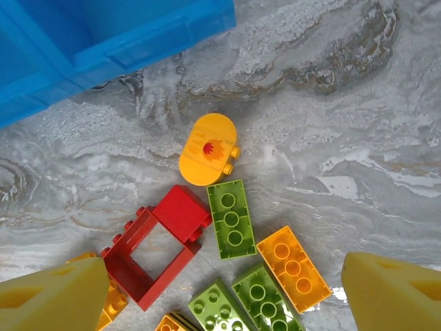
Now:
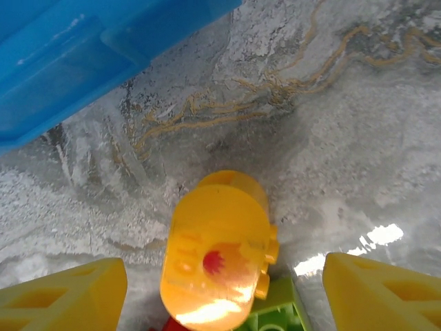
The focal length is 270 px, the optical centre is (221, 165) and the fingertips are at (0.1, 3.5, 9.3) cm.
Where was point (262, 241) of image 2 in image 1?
[232, 141]
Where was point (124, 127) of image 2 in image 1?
[175, 93]
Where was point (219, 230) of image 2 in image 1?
[213, 133]
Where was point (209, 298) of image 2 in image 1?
[202, 166]
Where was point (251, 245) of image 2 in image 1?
[227, 142]
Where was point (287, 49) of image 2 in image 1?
[260, 72]
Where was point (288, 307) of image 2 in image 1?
[238, 182]
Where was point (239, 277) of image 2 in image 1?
[218, 157]
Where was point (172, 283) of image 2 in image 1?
[186, 156]
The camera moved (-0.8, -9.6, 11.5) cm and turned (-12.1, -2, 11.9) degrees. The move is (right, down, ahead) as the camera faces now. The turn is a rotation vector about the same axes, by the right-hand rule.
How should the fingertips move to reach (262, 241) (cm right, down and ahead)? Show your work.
Same point in image 1: (232, 141)
Lens distortion: small
With the camera's turn undone = (232, 141) rotated by (12.1, 2, -11.9) degrees = (231, 79)
Parallax in y = 79 - 241 = -162 px
Pixels from centre = 79 - 165 = -86 px
Depth = (focal length * move down - pixels from centre * move ahead) / parallax = (270 * (-9.6) - (-86) * 11.5) / (-162) = (-2592 - (-989)) / (-162) = -1603 / (-162) = 9.9 cm
Right of the camera = (x - centre x) * depth / focal length = (262 - 221) * 9.9 / 270 = 1.5 cm
Down from the camera = (y - centre y) * depth / focal length = (241 - 165) * 9.9 / 270 = 2.8 cm
Offset = (right, down, depth) - fingertips = (1.5, 2.8, 9.9) - (0.1, 3.5, 9.3) = (1.4, -0.7, 0.6) cm
Would closing now pinch that exact spot? maybe
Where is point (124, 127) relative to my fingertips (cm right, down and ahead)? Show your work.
Same point in image 1: (175, 93)
Lens distortion: small
With the camera's turn undone = (175, 93) rotated by (12.1, 2, -11.9) degrees = (160, 40)
Parallax in y = 40 - 127 = -87 px
Pixels from centre = 40 - 165 = -125 px
Depth = (focal length * move down - pixels from centre * move ahead) / parallax = (270 * (-9.6) - (-125) * 11.5) / (-87) = (-2592 - (-1437.5)) / (-87) = -1154.5 / (-87) = 13.3 cm
Right of the camera = (x - centre x) * depth / focal length = (124 - 221) * 13.3 / 270 = -4.8 cm
Down from the camera = (y - centre y) * depth / focal length = (127 - 165) * 13.3 / 270 = -1.9 cm
Offset = (right, down, depth) - fingertips = (-4.8, -1.9, 13.3) - (0.1, 3.5, 9.3) = (-4.9, -5.4, 4.0) cm
Would closing now pinch that exact spot? no
